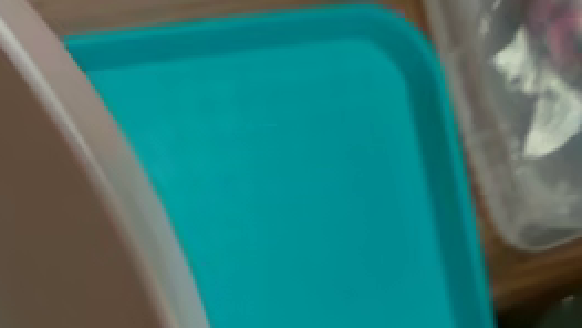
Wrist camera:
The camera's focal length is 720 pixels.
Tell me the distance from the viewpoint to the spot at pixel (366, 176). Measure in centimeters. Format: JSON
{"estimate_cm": 38.3}
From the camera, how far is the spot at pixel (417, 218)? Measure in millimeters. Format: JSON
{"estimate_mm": 390}
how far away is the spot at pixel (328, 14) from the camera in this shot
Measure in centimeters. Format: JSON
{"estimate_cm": 37.0}
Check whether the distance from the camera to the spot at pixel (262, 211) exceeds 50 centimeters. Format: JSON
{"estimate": false}
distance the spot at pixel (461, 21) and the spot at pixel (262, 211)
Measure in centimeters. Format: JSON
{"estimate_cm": 15.5}
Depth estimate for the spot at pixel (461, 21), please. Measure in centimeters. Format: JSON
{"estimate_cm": 41.0}
